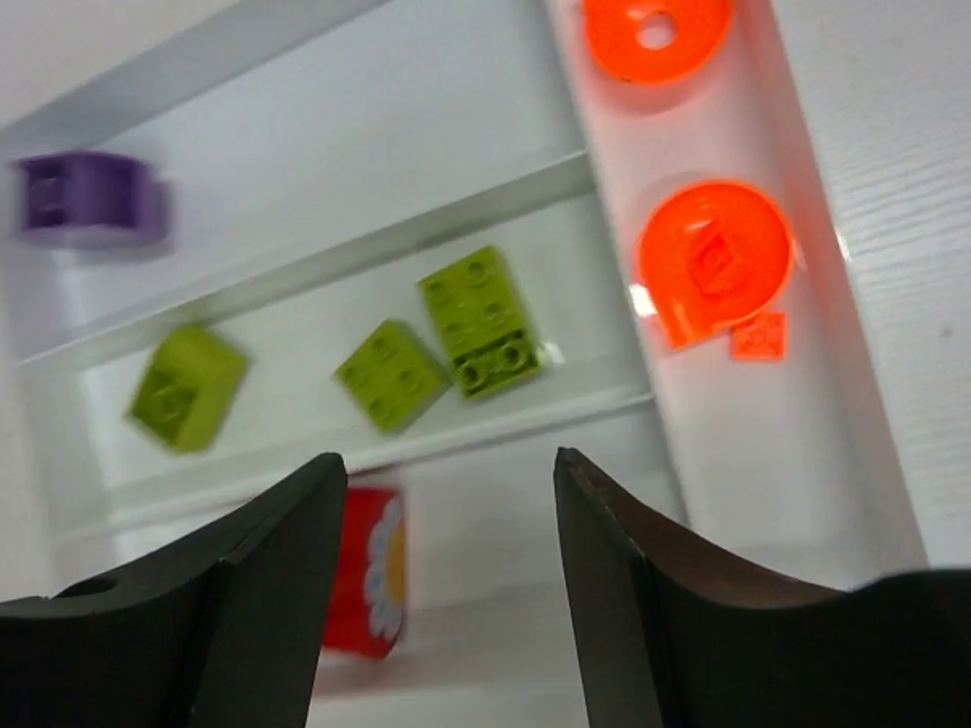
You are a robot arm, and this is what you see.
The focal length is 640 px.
If the small purple plastic brick seen at (x=84, y=200) slid sideways at a constant speed, which way, left or right, would get it out of the photo later?
Answer:
right
Should the camera swing right or left to bring the small purple plastic brick seen at (x=84, y=200) toward the centre of the view?
Answer:
left
Suppose the image is mirrored top-to-bottom; is the small lime green brick seen at (x=195, y=370) then positioned higher in it than the small purple plastic brick seen at (x=84, y=200)?
Answer:
yes
